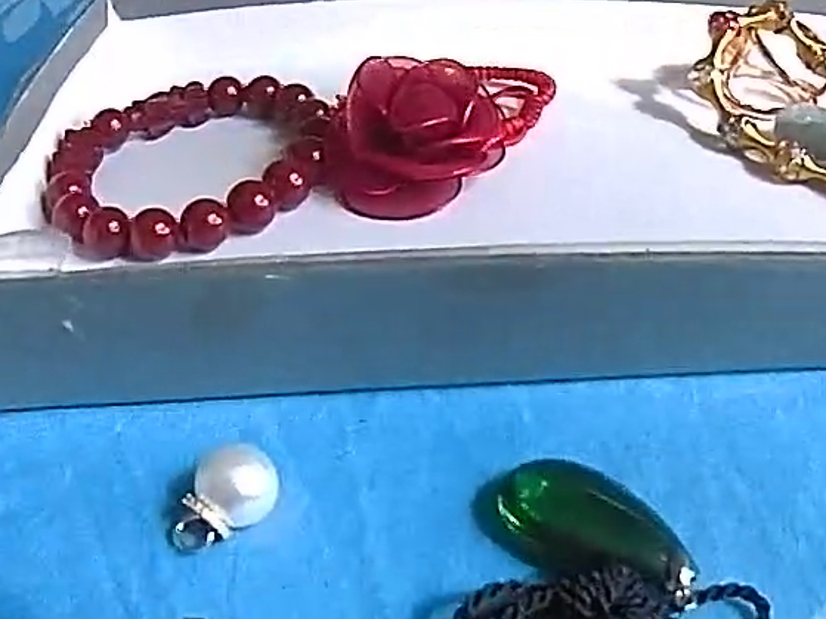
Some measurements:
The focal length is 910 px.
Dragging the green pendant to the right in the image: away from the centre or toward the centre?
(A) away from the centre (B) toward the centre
(A) away from the centre

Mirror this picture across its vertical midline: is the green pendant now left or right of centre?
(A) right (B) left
(B) left

